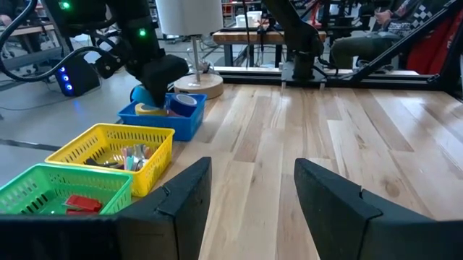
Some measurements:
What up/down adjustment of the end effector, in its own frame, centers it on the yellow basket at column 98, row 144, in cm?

10.4 down

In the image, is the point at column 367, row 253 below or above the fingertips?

Below

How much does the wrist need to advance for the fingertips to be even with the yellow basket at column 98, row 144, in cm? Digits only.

28.1

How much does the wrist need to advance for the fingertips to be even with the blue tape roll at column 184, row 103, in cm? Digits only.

34.8

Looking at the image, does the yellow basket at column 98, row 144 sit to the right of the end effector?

No

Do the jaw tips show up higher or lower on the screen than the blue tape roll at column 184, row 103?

Lower

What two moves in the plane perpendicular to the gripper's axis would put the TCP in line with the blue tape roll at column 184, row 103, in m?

0.106 left, then 0.047 down

